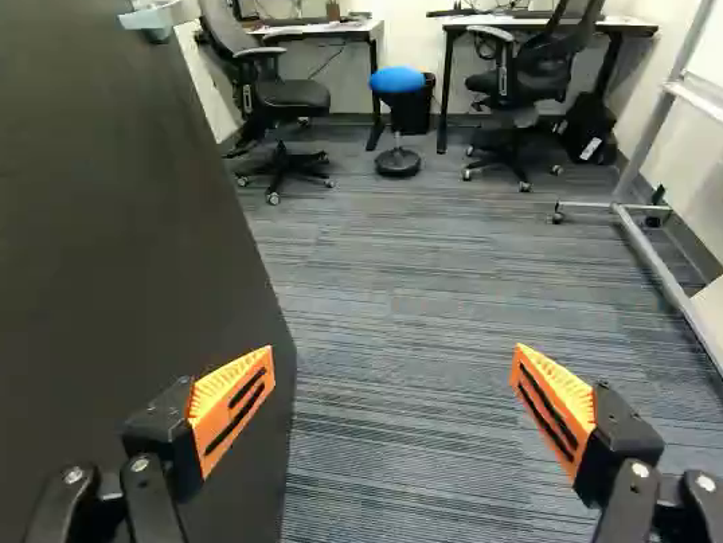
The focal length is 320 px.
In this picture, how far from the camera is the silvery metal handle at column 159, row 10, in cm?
40.2 cm
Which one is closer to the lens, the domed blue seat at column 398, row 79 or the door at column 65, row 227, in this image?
The door
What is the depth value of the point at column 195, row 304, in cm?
51.9 cm
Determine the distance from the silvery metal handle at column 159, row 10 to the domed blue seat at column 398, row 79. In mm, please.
1621 mm
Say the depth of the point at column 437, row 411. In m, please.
1.000 m
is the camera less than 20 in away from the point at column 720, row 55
No
